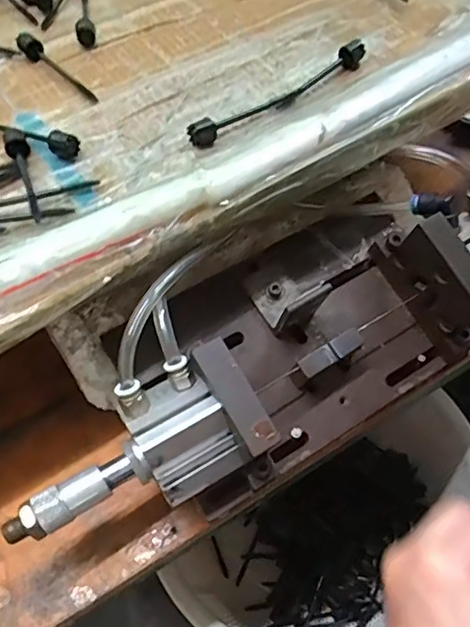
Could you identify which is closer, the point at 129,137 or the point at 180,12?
the point at 129,137

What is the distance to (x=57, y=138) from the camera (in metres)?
0.370

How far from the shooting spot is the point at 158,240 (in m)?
0.328

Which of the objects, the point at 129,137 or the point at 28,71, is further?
the point at 28,71

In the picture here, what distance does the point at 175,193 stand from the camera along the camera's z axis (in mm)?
331

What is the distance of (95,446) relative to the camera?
400 millimetres

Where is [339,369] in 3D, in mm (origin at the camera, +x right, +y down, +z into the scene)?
(76, 41, 392)

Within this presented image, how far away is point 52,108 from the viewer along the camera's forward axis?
41.0 cm

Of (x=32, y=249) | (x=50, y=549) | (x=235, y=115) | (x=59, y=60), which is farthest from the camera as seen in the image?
(x=59, y=60)

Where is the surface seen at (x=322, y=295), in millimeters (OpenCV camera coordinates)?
(58, -11, 366)

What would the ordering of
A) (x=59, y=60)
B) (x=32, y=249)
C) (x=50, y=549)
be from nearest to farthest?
(x=32, y=249) < (x=50, y=549) < (x=59, y=60)

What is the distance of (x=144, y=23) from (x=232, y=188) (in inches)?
8.36

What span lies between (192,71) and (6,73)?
13.7 cm

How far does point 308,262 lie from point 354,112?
0.357 feet

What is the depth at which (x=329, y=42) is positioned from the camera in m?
0.446

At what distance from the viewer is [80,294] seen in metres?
0.316

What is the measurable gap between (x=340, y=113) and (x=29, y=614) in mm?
378

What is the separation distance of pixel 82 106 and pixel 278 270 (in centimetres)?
18.1

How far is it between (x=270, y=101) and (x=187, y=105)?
0.195 feet

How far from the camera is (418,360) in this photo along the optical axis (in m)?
0.407

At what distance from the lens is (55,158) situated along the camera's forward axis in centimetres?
37.5

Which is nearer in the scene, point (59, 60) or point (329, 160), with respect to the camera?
point (329, 160)

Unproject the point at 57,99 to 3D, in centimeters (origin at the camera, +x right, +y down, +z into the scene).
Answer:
(-12.7, -15.1, 41.5)
